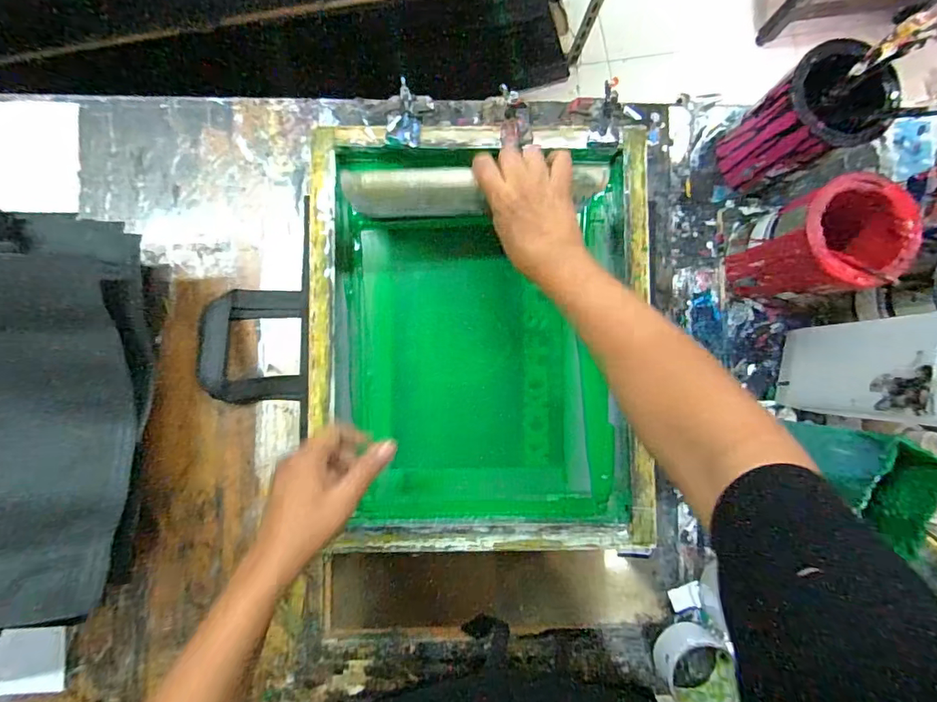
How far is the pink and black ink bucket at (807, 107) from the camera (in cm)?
52.1
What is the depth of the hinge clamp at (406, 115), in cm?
54.0
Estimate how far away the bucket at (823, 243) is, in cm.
52.6
